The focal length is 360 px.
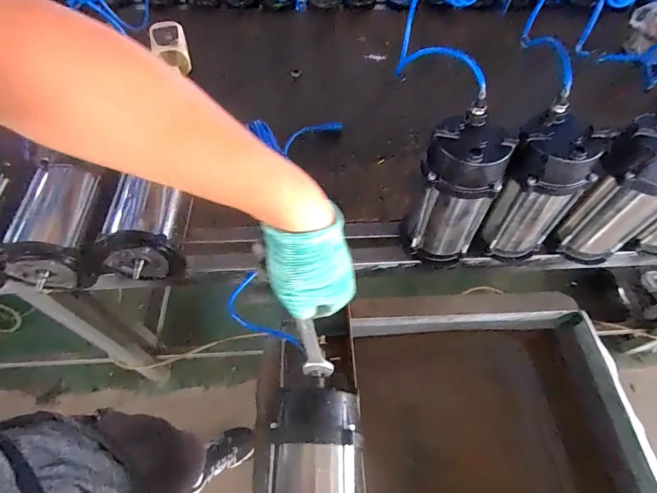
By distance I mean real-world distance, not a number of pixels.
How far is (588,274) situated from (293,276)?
1.66 meters

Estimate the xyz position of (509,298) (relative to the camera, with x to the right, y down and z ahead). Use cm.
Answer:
(33.2, 9.5, 66.4)

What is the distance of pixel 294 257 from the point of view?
28.5 centimetres

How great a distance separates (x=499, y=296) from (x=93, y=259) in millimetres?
704

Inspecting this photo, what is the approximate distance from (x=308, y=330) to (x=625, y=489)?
61.6cm

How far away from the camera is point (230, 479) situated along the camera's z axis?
3.781ft

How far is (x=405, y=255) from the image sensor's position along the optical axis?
0.71 m

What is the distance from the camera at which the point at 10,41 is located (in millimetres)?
210

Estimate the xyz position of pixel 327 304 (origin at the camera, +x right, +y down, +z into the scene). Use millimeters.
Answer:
(0, 52, 328)

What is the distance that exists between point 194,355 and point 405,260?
0.84 metres

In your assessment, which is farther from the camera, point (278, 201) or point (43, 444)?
point (43, 444)

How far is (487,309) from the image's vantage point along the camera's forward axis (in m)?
0.66

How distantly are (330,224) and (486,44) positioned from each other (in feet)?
4.25

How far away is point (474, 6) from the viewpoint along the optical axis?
1.26m

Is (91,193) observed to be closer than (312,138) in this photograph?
Yes

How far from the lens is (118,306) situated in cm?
121.7

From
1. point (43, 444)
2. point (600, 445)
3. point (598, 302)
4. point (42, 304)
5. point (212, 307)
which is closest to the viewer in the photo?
point (43, 444)

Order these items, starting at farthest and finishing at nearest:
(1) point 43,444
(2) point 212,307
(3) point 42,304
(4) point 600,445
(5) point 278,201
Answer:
1. (2) point 212,307
2. (3) point 42,304
3. (4) point 600,445
4. (1) point 43,444
5. (5) point 278,201

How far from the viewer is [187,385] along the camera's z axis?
4.206 feet

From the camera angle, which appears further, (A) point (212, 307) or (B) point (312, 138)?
(A) point (212, 307)

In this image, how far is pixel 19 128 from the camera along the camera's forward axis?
24.1 centimetres

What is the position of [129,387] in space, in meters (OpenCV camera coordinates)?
(-0.685, 0.484, 1.246)

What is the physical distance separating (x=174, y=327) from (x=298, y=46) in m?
1.15
